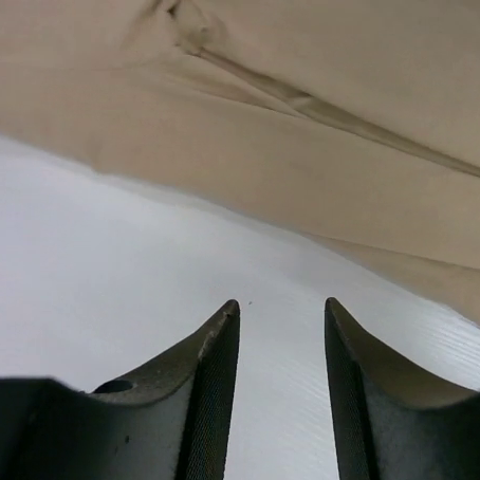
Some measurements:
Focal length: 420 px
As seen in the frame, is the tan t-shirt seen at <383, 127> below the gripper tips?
No.
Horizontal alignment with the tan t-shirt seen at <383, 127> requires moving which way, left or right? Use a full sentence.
The tan t-shirt seen at <383, 127> lies to the gripper's right.
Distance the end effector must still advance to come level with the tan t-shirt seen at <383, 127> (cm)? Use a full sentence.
The tan t-shirt seen at <383, 127> lies ahead of the gripper tips, along the gripper axis, by 14.1 centimeters.
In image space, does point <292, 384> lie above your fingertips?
No.
